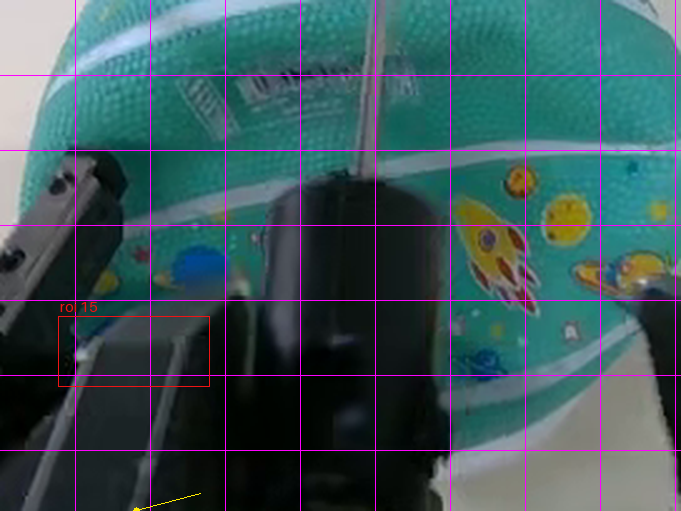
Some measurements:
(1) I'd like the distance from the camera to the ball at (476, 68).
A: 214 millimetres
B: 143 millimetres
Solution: A
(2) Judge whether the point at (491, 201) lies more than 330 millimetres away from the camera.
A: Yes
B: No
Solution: B
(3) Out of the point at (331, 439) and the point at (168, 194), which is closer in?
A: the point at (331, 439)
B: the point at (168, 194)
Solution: A
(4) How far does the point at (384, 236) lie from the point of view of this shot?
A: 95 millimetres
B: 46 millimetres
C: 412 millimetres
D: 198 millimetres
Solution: A
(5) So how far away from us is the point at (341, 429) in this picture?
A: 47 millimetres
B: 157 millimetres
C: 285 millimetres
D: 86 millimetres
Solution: D
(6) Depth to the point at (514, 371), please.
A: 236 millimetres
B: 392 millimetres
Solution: A
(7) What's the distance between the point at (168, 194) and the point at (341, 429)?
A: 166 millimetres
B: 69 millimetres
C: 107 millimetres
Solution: A
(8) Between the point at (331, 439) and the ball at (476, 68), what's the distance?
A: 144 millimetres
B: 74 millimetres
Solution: A
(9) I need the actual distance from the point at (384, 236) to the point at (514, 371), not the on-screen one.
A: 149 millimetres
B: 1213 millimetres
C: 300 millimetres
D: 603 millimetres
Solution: A
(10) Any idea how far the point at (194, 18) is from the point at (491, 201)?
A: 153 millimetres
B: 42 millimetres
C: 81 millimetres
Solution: C
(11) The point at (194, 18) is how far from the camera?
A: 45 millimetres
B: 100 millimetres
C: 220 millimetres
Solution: C
